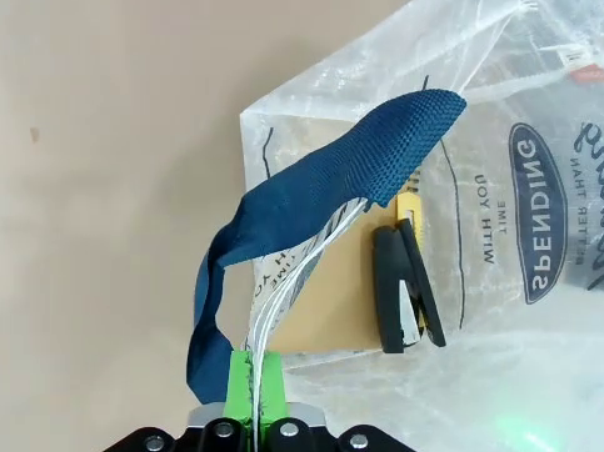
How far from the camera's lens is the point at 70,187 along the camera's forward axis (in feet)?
1.10

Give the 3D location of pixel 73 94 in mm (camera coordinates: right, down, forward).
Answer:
(-187, -112, 333)

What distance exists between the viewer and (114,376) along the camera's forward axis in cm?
35.0

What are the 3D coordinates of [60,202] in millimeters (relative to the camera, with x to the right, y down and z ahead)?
(-195, -20, 332)

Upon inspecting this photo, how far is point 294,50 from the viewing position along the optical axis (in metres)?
0.40

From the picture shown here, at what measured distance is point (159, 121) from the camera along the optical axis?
0.36 meters

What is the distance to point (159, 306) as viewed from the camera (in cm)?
36.5

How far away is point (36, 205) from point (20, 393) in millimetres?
165

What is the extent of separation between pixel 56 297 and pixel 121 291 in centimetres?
5.6

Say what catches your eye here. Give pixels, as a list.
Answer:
- brown pack (327, 316)

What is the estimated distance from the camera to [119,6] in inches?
13.50

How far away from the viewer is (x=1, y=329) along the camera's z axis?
1.027 ft

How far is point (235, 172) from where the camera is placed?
38.7cm

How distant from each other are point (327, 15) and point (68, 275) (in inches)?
13.37

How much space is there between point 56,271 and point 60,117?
5.03 inches
